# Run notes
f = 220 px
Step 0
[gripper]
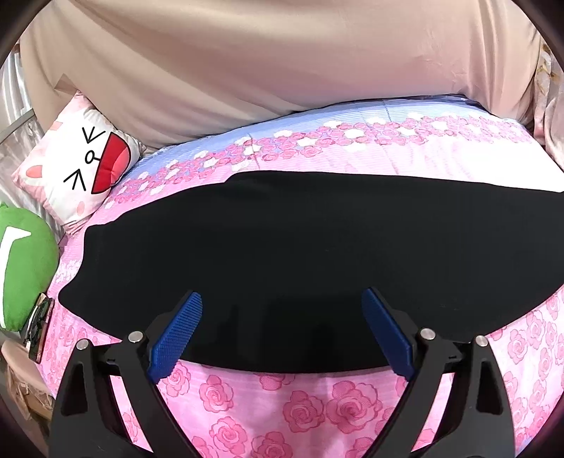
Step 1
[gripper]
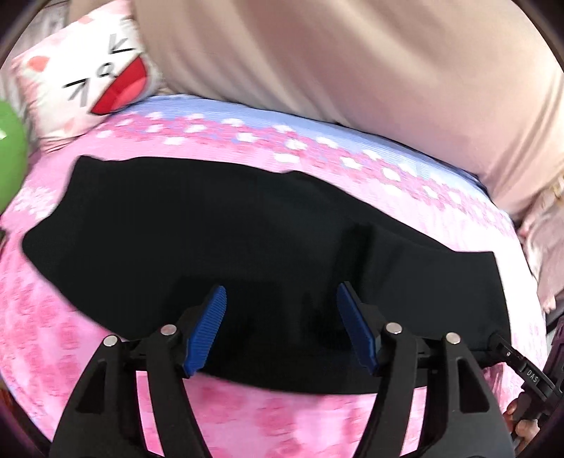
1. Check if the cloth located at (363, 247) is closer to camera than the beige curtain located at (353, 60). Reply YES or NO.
YES
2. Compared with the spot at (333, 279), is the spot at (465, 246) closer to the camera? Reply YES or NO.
NO
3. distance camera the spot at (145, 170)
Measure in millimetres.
209
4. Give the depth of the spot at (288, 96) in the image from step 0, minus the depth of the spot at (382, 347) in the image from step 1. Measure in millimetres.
339
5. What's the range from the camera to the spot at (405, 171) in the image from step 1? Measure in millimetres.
405
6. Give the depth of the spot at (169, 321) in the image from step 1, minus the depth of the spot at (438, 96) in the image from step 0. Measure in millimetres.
-227
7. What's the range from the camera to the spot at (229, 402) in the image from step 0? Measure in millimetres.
120
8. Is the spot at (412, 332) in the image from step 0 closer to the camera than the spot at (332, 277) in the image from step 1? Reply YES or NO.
YES
